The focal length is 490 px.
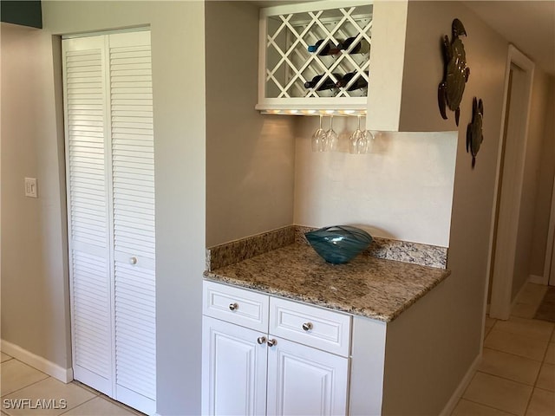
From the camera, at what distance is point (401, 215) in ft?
7.95

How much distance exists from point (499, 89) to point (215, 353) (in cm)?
211

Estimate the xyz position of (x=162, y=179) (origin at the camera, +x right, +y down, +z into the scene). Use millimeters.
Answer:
(-522, -128, 2246)

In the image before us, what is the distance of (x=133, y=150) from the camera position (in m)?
2.37

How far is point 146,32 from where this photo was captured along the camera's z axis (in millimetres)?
2227

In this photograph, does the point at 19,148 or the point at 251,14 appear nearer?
the point at 251,14

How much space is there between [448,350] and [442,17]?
1.60 m

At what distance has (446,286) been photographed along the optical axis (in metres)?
2.34

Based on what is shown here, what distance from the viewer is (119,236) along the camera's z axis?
2.49 m

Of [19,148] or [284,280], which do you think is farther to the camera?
[19,148]

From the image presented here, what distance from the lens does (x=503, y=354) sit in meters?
3.33

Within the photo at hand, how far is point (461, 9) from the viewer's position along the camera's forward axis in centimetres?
209

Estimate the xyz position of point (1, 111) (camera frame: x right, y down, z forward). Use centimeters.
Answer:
(-159, -56, 284)

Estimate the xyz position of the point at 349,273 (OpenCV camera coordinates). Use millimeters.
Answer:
(320, 290, 2186)

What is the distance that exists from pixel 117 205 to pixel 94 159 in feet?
0.92

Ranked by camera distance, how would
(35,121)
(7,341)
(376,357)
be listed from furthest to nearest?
(7,341) → (35,121) → (376,357)

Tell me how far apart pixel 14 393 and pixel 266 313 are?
171 centimetres

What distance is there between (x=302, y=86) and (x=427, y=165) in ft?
2.29

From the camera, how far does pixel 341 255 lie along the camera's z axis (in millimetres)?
2277

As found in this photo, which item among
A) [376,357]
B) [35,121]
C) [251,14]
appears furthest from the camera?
[35,121]

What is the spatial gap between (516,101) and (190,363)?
2920 mm

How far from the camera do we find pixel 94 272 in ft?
8.64

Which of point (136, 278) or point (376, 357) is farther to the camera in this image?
point (136, 278)
